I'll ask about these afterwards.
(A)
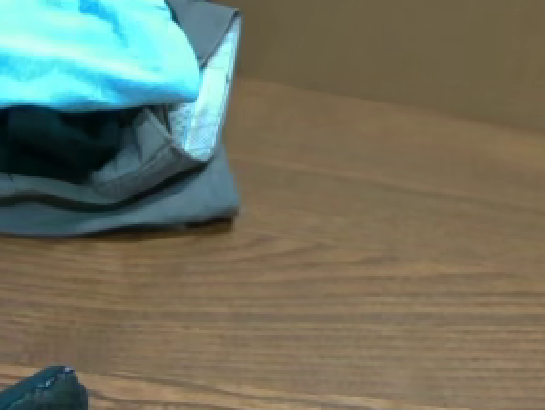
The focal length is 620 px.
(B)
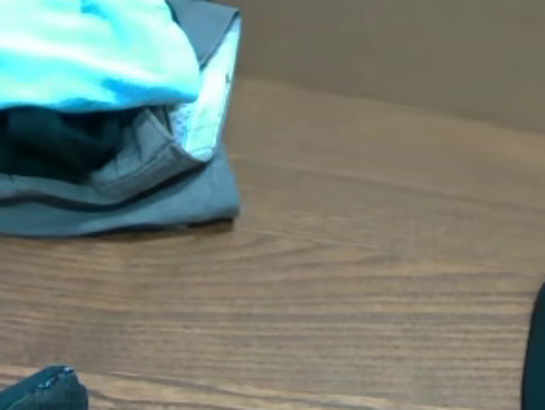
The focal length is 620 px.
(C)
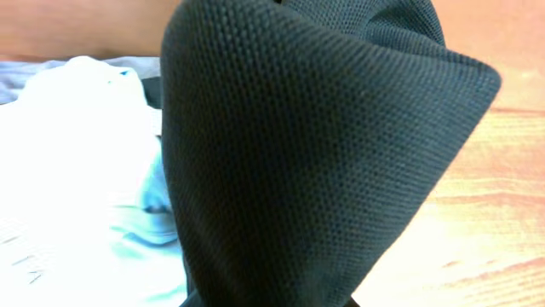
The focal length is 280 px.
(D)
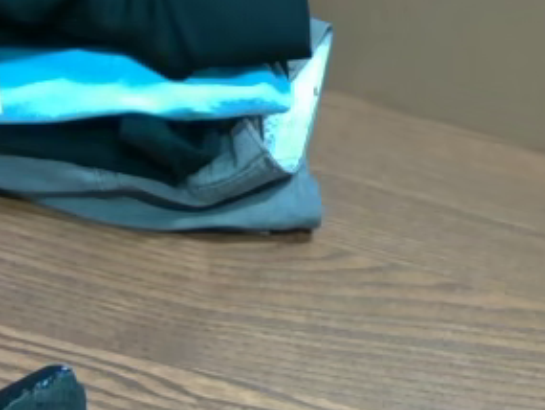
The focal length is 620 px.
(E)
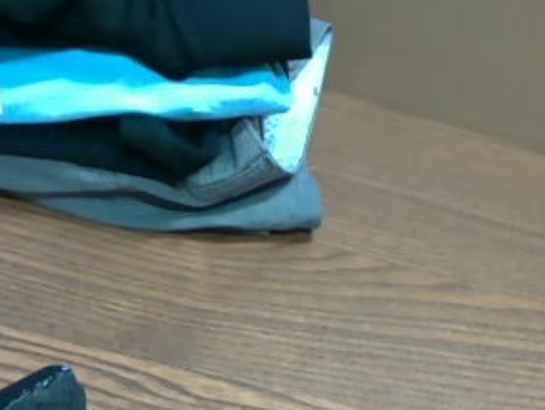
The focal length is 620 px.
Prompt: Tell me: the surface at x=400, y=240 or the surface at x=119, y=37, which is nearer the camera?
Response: That's the surface at x=119, y=37.

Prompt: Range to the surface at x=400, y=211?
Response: The surface at x=400, y=211 sits about 45.2 cm away.

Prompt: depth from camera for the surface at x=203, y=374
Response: Roughly 30.5 cm from the viewpoint.

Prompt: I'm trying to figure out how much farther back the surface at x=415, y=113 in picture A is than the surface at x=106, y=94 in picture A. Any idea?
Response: Approximately 26.4 cm.

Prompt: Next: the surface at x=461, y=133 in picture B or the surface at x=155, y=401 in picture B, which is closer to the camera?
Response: Should be the surface at x=155, y=401 in picture B.

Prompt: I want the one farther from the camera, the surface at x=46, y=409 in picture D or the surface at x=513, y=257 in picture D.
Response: The more distant is the surface at x=513, y=257 in picture D.

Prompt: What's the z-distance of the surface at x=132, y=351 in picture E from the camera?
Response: Maybe 30.9 cm.

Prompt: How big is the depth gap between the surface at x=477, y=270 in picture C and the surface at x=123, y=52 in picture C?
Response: Just about 10.6 cm.

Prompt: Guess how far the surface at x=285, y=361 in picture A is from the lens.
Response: It's about 32.0 cm away.

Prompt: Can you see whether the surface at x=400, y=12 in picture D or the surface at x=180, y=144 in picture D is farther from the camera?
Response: It would be the surface at x=400, y=12 in picture D.

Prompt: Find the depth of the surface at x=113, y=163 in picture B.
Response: Estimated at 35.2 cm.

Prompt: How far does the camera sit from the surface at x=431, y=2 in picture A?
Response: Roughly 55.1 cm.

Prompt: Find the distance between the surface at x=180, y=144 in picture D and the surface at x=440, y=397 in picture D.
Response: The distance is about 18.9 cm.

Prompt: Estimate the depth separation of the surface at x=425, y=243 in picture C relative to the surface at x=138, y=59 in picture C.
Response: Approximately 10.2 cm.

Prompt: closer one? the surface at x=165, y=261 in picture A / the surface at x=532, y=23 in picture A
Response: The surface at x=165, y=261 in picture A, by the look of it.

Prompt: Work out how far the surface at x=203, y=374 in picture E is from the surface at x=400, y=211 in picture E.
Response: About 20.7 cm apart.

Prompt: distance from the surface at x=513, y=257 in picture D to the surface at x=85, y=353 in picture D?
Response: Around 28.9 cm, point to point.

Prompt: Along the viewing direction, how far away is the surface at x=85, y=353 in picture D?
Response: The depth is 30.4 cm.

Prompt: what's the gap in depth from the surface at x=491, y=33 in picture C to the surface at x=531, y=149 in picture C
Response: Around 19.7 cm deeper.

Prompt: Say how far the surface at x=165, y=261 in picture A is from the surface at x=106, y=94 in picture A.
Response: They're about 9.9 cm apart.

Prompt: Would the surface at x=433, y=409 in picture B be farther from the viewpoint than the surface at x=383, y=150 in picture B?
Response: No.

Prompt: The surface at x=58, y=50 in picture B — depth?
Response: The depth is 33.0 cm.

